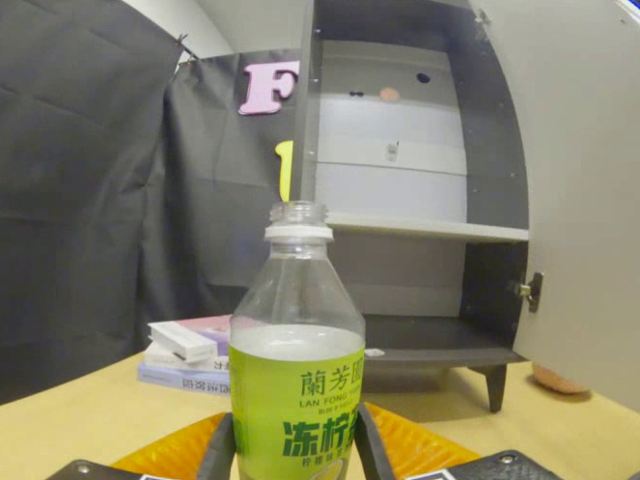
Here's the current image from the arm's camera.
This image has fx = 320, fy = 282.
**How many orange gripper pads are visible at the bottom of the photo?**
Two

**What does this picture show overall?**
An uncapped clear bottle with a green label stands in front of an open grey cabinet, with a small stack of books and a dark curtain behind it.

**Compare the depth of the spot at pixel (517, 401) and the cabinet @ (408, 179); which is closer to the camera?**
The spot at pixel (517, 401).

**What is the distance between the camera and the spot at pixel (31, 282)? [cm]**
55.5 cm.

**How far is the bottle @ (296, 381) from me, looking through this camera? [cm]**
9.8 cm.

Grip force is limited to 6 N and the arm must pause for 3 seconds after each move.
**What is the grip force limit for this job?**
6 N

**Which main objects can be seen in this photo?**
Bottle, cabinet, stacked books, dark curtain, letters

**Can you tell if the spot at pixel (300, 469) is more than 20 cm away from the camera? Return a boolean.**
False

